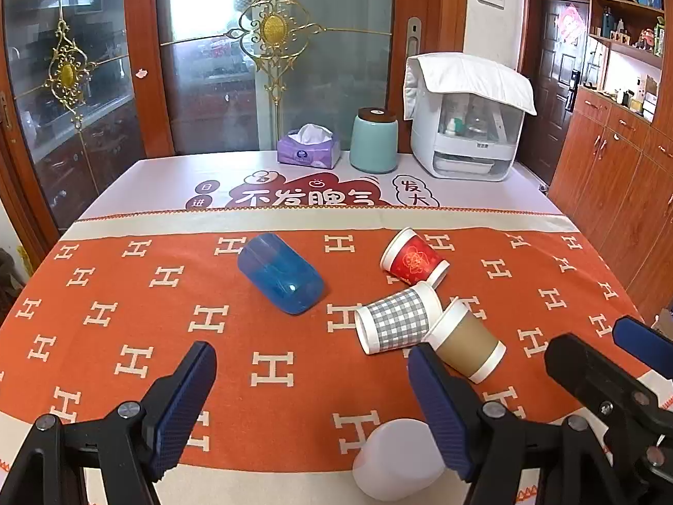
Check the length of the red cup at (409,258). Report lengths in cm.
approximately 8.5 cm
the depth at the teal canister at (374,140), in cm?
approximately 66.6 cm
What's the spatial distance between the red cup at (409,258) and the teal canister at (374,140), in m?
approximately 0.370 m
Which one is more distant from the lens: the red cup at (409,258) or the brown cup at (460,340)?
the red cup
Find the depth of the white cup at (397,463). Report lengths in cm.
approximately 18.3 cm
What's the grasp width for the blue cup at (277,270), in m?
approximately 0.066 m
